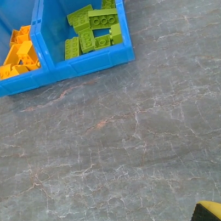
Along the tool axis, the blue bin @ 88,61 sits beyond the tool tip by 33 cm.
